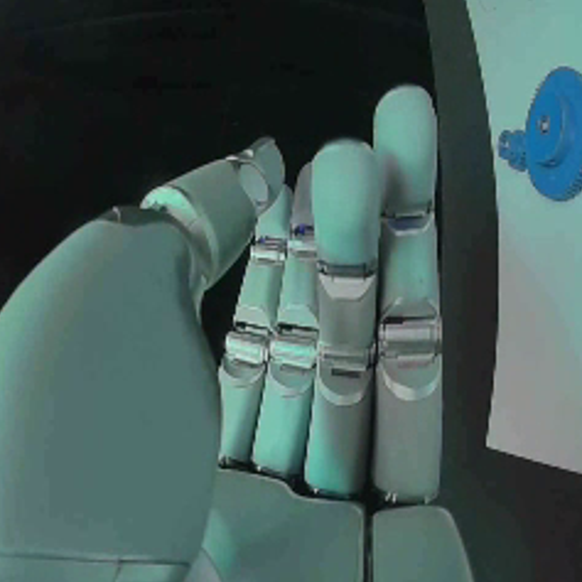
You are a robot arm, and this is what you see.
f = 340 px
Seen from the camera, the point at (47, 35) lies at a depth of 0.70 meters.
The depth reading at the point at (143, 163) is 0.67 meters.
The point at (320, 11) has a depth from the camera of 0.70 meters.
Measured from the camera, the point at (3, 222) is 0.65 meters away.
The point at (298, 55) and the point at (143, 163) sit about 0.40 meters from each other.
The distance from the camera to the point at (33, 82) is 0.68 meters.
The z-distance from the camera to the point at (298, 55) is 0.69 meters.
